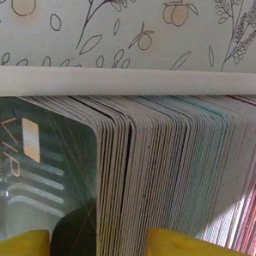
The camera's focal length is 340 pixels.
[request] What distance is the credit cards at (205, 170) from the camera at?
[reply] 105 mm
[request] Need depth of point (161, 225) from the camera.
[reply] 102 mm
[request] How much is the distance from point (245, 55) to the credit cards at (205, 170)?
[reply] 98 mm
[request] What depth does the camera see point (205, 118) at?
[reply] 100 mm
